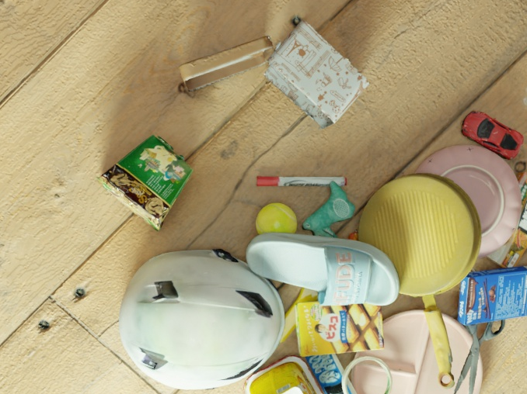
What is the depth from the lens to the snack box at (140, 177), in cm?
108.2
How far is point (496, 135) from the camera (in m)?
1.16
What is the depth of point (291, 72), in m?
0.97
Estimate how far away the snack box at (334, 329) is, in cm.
115.8
